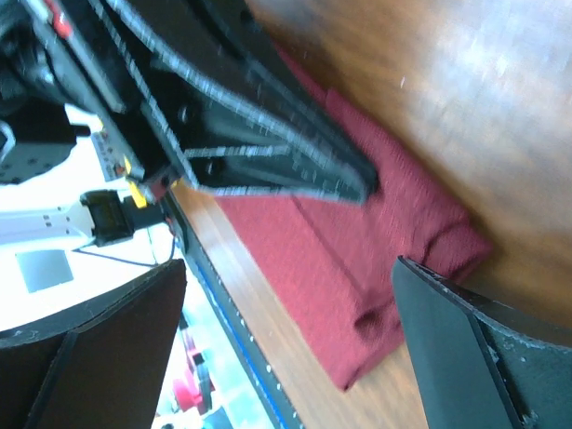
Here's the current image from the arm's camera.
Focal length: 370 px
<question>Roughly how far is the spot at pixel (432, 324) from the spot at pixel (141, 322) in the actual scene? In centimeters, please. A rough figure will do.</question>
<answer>9 cm</answer>
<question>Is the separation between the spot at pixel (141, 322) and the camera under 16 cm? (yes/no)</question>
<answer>yes</answer>
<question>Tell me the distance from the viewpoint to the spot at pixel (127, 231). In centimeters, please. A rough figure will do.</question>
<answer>58 cm</answer>
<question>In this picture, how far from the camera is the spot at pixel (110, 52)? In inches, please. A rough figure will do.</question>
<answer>5 in</answer>
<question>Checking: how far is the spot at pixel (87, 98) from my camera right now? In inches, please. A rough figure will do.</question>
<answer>6 in</answer>
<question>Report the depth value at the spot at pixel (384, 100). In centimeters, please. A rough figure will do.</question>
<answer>14 cm</answer>
